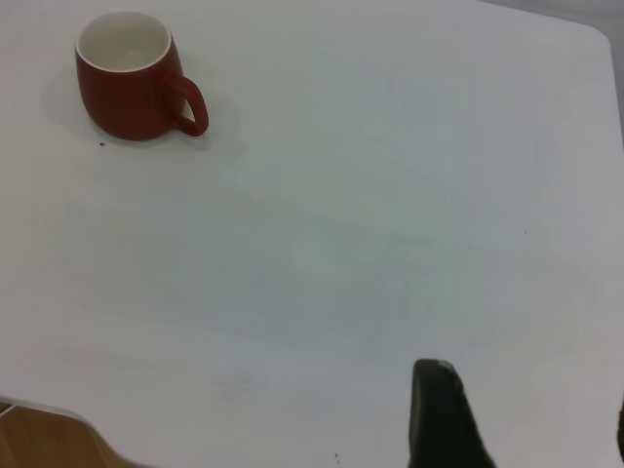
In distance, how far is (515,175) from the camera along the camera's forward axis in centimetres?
60.3

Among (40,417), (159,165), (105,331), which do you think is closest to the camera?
(40,417)

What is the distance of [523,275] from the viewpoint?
544 mm

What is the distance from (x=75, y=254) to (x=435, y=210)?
33.1cm

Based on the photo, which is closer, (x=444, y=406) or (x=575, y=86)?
(x=444, y=406)

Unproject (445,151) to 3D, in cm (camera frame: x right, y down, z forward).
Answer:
(14.2, -9.0, 61.1)

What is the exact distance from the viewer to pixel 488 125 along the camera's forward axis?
0.64 meters

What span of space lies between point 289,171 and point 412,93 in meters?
0.18

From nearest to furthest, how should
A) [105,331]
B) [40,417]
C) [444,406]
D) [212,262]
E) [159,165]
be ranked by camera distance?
1. [444,406]
2. [40,417]
3. [105,331]
4. [212,262]
5. [159,165]

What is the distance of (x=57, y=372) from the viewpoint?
46.4 centimetres

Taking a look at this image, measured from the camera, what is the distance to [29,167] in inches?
21.92

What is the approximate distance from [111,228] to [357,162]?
0.24 metres

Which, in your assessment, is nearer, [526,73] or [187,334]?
[187,334]

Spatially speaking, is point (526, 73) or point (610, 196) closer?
point (610, 196)

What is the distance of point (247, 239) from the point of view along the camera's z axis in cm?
53.8

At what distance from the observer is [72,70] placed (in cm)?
62.2

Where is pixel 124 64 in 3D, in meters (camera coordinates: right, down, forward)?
(-0.172, -0.164, 0.563)

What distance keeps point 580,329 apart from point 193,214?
35.8 centimetres

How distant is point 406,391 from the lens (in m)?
0.48

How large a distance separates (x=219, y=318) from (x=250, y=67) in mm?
294

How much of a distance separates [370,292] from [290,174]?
0.474 feet

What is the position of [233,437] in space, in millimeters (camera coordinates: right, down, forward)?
(-55, 150, 450)

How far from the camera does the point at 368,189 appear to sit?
0.58 meters
